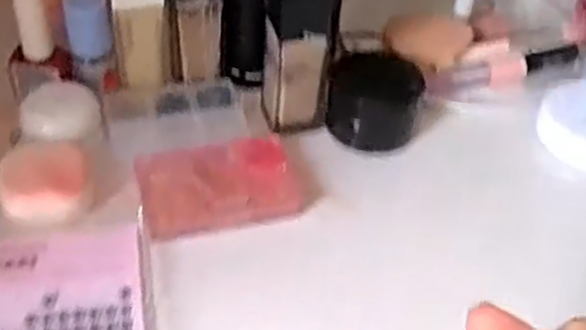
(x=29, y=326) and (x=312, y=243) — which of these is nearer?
(x=29, y=326)

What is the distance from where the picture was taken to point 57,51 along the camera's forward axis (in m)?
0.471

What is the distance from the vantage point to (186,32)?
48.9 cm

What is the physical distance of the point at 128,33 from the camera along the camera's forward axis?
1.522 feet

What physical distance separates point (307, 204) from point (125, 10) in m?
0.152

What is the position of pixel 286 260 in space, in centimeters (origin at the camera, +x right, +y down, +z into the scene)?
(-0.3, 5.1, 41.2)

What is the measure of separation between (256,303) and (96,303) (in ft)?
0.260

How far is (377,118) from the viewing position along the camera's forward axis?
484mm

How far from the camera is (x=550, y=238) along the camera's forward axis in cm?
45.9

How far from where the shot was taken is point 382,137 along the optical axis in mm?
484

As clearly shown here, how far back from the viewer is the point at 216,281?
39.7 cm

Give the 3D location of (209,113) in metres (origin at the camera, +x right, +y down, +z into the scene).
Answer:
(-0.051, -0.031, 0.482)

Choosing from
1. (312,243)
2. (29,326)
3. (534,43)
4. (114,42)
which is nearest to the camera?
(29,326)

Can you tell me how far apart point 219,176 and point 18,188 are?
0.108 m

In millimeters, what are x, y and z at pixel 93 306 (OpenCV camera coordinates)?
(-98, 70, 381)

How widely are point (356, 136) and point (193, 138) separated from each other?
0.102 meters

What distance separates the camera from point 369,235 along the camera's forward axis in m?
0.433

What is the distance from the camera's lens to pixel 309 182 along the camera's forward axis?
454mm

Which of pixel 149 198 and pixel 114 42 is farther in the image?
pixel 114 42

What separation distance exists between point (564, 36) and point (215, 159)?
0.269 metres

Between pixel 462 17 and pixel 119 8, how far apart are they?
0.245 metres

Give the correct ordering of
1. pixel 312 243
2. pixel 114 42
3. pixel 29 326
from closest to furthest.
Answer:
pixel 29 326 < pixel 312 243 < pixel 114 42
